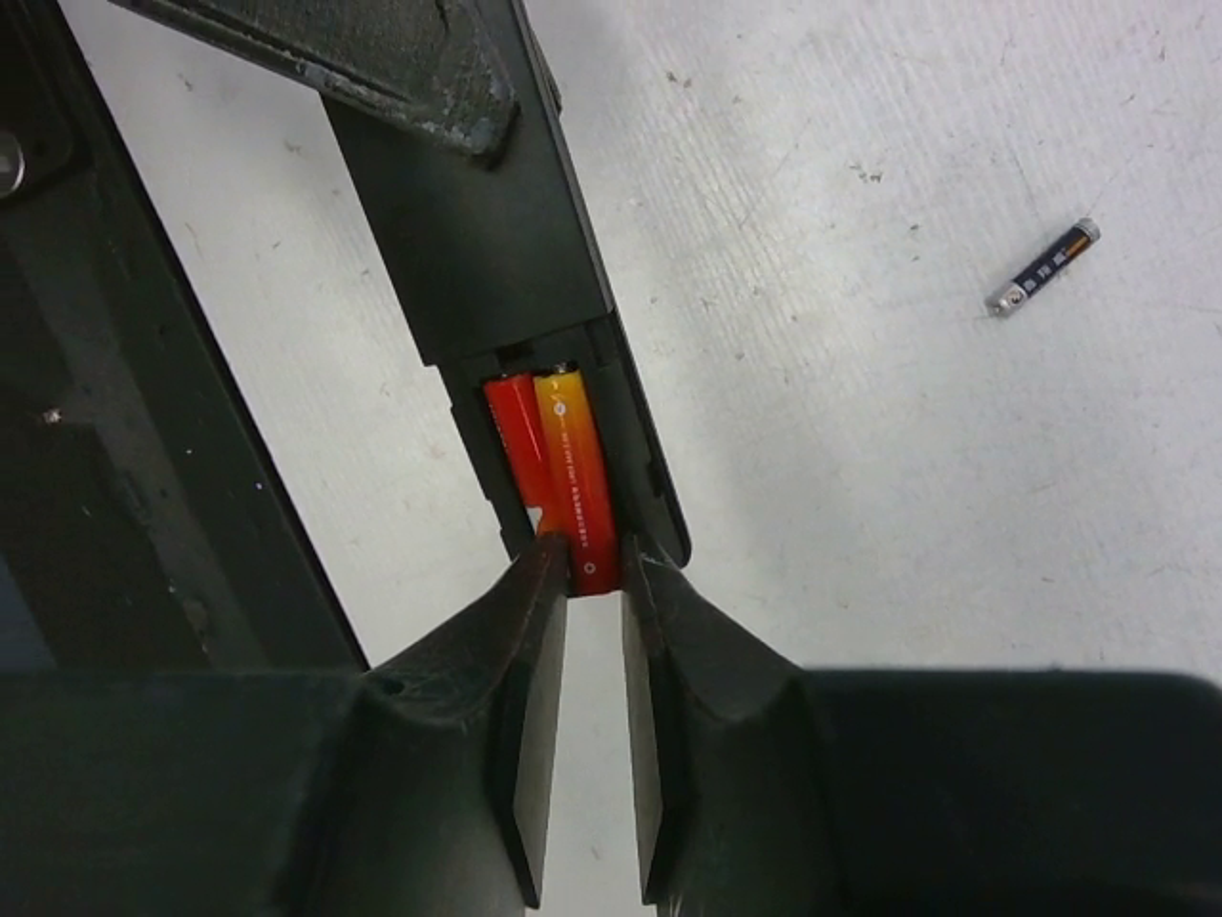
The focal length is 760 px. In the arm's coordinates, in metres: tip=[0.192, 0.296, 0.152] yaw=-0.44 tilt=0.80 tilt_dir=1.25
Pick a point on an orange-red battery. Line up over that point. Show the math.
Orange-red battery: pixel (569, 434)
Spot straight below the gripper: (592, 550)
Offset right in the picture ≈ -0.003 m
Offset up in the picture ≈ 0.024 m
Picture right, in the arm's axes = (cos(yaw), sin(yaw)) = (cos(-0.44), sin(-0.44)) = (0.905, -0.426)
Picture up, in the arm's axes = (-sin(yaw), cos(yaw)) = (0.426, 0.905)
Move = offset right × picture right + offset up × picture up = -0.003 × (0.905, -0.426) + 0.024 × (0.426, 0.905) = (0.008, 0.023) m
New position = tip + move = (0.192, 0.296) + (0.008, 0.023) = (0.200, 0.319) m
Length of the move = √(0.008² + 0.023²) = 0.024 m
Lined up before moving (within 0.02 m)? 0.024 ≥ 0.02, so no
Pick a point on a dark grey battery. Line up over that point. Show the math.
Dark grey battery: pixel (1033, 277)
Spot straight below the gripper: (592, 550)
Offset right in the picture ≈ 0.140 m
Offset up in the picture ≈ 0.075 m
Picture right, in the arm's axes = (cos(yaw), sin(yaw)) = (cos(-0.44), sin(-0.44)) = (0.905, -0.426)
Picture up, in the arm's axes = (-sin(yaw), cos(yaw)) = (0.426, 0.905)
Move = offset right × picture right + offset up × picture up = 0.140 × (0.905, -0.426) + 0.075 × (0.426, 0.905) = (0.159, 0.008) m
New position = tip + move = (0.192, 0.296) + (0.159, 0.008) = (0.351, 0.304) m
Length of the move = √(0.159² + 0.008²) = 0.159 m
Lined up before moving (within 0.02 m)? 0.159 ≥ 0.02, so no
